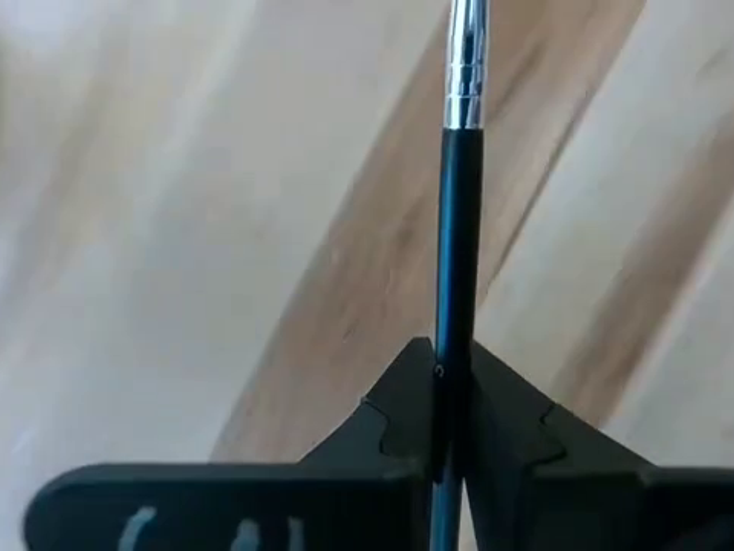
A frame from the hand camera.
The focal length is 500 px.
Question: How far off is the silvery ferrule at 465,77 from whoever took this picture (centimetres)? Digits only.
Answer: 7.7

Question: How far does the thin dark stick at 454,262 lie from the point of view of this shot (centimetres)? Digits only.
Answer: 8.2

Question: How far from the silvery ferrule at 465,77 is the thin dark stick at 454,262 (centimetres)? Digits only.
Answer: 2.9

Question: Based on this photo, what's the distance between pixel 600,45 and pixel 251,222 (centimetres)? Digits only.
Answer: 9.9

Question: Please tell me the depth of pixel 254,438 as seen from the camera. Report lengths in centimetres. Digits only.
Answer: 13.2

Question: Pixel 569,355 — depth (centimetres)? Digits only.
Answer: 12.3

